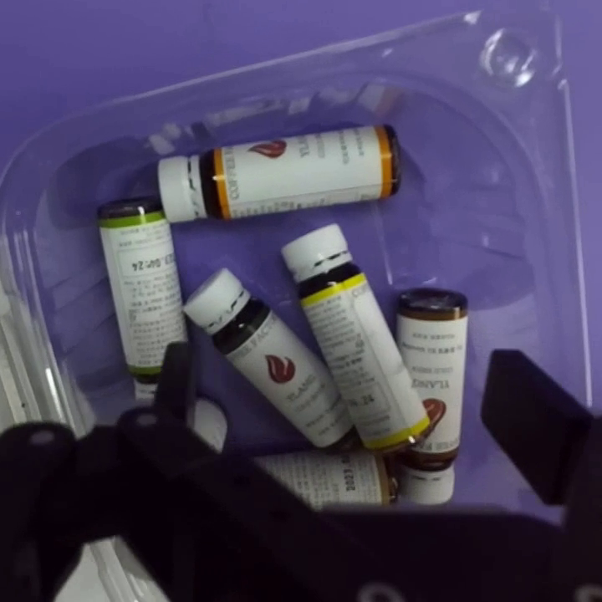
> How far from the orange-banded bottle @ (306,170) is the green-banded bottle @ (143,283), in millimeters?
66 millimeters
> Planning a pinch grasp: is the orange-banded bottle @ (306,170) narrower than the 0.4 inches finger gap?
No
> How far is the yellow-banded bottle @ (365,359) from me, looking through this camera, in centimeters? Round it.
21 centimeters
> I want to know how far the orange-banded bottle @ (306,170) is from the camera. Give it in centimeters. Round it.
19 centimeters
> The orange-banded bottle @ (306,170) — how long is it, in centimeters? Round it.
8 centimeters
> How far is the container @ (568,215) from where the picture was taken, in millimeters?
221 millimeters
